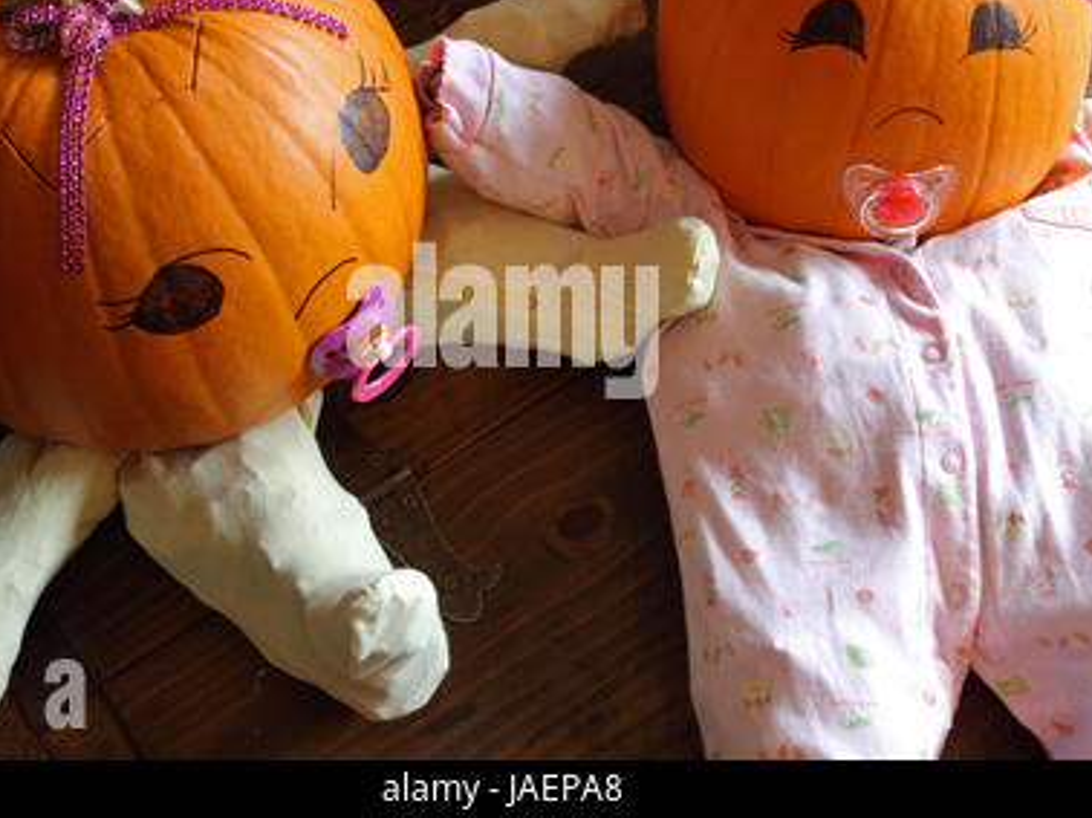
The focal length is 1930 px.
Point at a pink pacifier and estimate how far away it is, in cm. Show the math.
Pixel: (368, 348)
Edges: (342, 380), (394, 296)
Span in pixels = sqrt((394 - 342)^2 + (380 - 296)^2) = 99 px
Real span: about 4.4 cm
Distance = focal length * real span / span in pixels = 1930 * 4.4 / 99 = 85.8 cm
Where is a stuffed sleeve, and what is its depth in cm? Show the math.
Pixel: (553, 145)
Edges: (420, 82), (709, 215)
Span in pixels = sqrt((709 - 420)^2 + (215 - 82)^2) = 318 px
Real span: about 15.0 cm
Distance = focal length * real span / span in pixels = 1930 * 15.0 / 318 = 91.0 cm
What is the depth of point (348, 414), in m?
0.945
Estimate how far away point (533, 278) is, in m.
0.912
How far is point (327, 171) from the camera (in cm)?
81.5
